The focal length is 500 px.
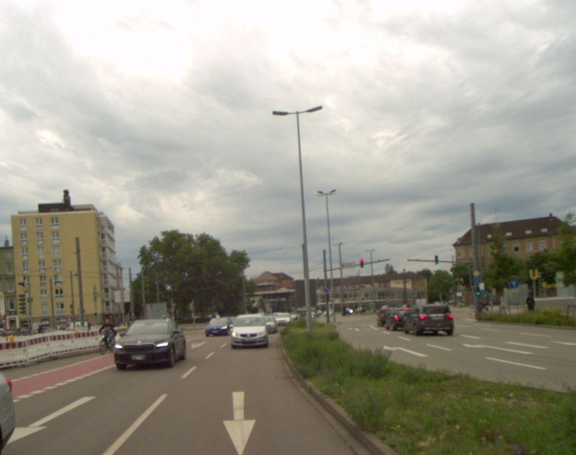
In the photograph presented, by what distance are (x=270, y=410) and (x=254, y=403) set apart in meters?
0.92

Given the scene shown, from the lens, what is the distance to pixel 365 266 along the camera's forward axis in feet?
161

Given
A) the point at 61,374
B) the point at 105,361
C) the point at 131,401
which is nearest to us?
the point at 131,401

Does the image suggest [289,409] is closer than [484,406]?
No

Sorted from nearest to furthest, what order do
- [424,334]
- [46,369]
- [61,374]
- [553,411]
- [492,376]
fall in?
1. [553,411]
2. [492,376]
3. [61,374]
4. [46,369]
5. [424,334]

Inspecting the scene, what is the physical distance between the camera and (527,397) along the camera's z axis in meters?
8.03

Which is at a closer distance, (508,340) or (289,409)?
(289,409)

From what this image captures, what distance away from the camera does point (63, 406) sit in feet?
30.8

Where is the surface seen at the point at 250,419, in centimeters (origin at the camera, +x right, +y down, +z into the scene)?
(-67, 328, 816)

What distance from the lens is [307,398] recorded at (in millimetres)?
10061

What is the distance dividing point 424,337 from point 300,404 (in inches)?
731

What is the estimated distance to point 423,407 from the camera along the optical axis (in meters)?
8.37

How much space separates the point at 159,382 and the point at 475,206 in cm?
4324

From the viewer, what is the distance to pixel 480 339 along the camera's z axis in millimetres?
24741

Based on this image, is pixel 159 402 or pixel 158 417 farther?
pixel 159 402

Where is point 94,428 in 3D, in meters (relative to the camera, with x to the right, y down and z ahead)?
(-3.12, 3.16, 7.28)

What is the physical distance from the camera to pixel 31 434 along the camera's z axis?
6.85m

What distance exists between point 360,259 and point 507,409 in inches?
1637

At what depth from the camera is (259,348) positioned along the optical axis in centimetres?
2452

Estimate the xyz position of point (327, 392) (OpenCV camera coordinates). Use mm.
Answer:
(730, 3202, 9505)

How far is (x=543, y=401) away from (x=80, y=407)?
26.7 ft

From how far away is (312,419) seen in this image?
8.24 m

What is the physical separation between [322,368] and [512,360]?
668 centimetres
